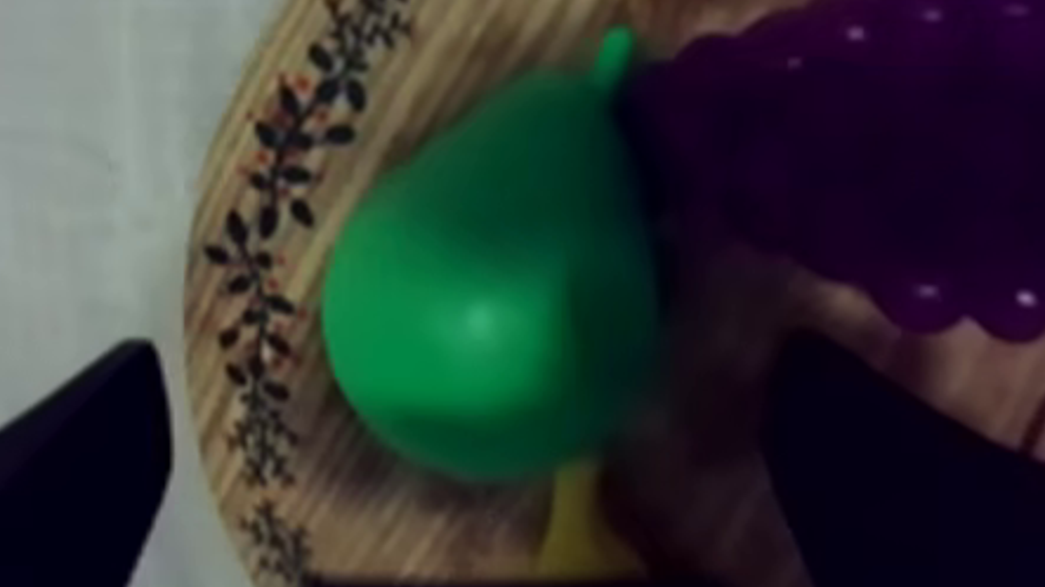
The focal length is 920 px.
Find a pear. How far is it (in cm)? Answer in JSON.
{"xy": [484, 302], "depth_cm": 16.4}
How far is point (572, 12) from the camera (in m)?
0.204
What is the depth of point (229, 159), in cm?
23.9
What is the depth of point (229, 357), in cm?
25.0
